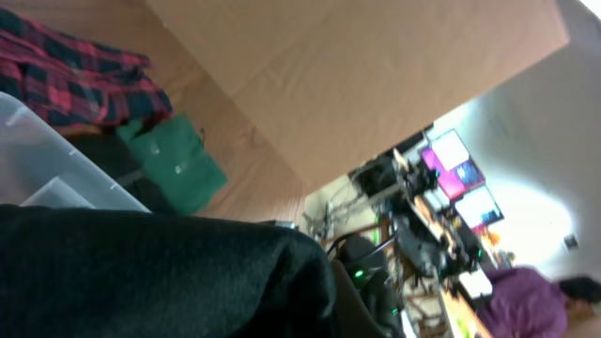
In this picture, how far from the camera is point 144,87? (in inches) I'd estimate 22.8 inches.
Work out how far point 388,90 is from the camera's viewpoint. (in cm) The camera is 85.2 centimeters from point 388,90.
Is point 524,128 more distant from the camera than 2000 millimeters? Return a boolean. true
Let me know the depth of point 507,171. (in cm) Somewhere near 304.9 centimeters.
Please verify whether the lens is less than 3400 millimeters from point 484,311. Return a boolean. true
